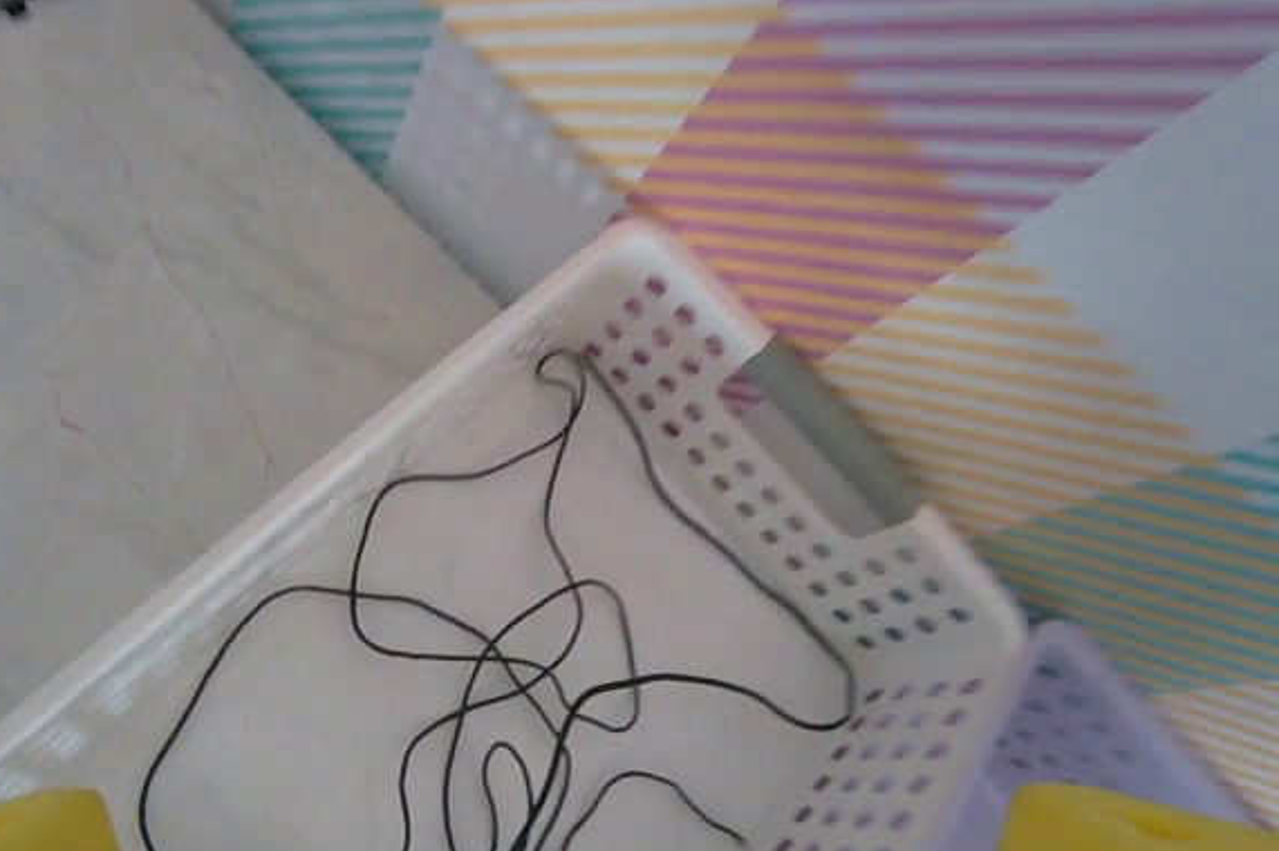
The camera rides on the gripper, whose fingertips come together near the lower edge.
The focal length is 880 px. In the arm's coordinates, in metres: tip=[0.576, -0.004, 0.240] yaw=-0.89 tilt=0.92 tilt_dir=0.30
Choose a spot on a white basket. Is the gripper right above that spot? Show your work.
White basket: at (832, 567)
Going straight down, the gripper lands at: (260, 844)
Error right in the picture ≈ 0.198 m
Error up in the picture ≈ 0.100 m
Picture right, in the arm's axes = (cos(yaw), sin(yaw)) = (cos(-0.89), sin(-0.89)) = (0.629, -0.777)
Picture up, in the arm's axes = (-sin(yaw), cos(yaw)) = (0.777, 0.629)
Move = error right * picture right + error up * picture up = 0.198 * (0.629, -0.777) + 0.100 * (0.777, 0.629) = (0.202, -0.091) m
Goal = tip + move = (0.576, -0.004) + (0.202, -0.091) = (0.778, -0.095) m
Length of the move = sqrt(0.202^2 + (-0.091)^2) = 0.222 m
Lined up (within 0.02 m)? 0.222 >= 0.02, so no
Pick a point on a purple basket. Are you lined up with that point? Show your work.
Purple basket: at (1087, 713)
Going straight down, the gripper lands at: (260, 844)
Error right in the picture ≈ 0.280 m
Error up in the picture ≈ 0.042 m
Picture right, in the arm's axes = (cos(yaw), sin(yaw)) = (cos(-0.89), sin(-0.89)) = (0.629, -0.777)
Picture up, in the arm's axes = (-sin(yaw), cos(yaw)) = (0.777, 0.629)
Move = error right * picture right + error up * picture up = 0.280 * (0.629, -0.777) + 0.042 * (0.777, 0.629) = (0.209, -0.191) m
Goal = tip + move = (0.576, -0.004) + (0.209, -0.191) = (0.785, -0.195) m
Length of the move = sqrt(0.209^2 + (-0.191)^2) = 0.283 m
Lined up (within 0.02 m)? 0.283 >= 0.02, so no
